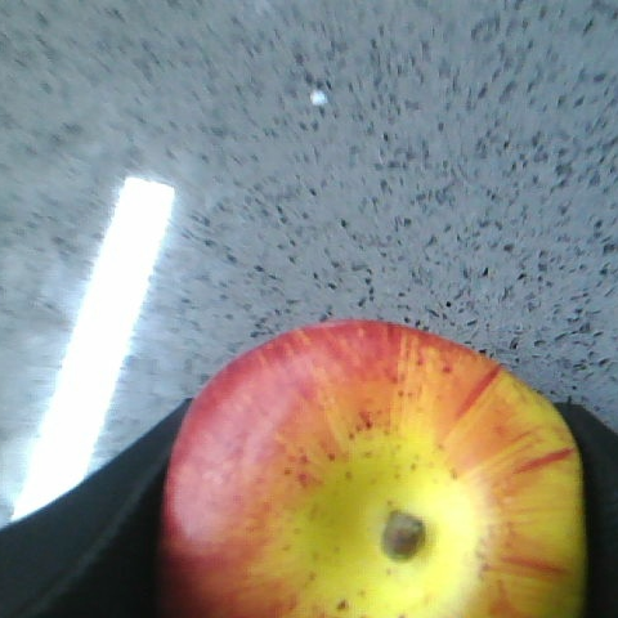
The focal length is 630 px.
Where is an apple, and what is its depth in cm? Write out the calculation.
Pixel: (363, 469)
Edges: (169, 469), (581, 469)
Apparent span = 581 - 169 = 412 px
Actual span ≈ 6.4 cm
Depth = focal length * actual span / apparent span = 630 * 6.4 / 412 = 9.8 cm
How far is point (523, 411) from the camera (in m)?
0.100
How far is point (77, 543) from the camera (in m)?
0.081
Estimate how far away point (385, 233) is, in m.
0.175
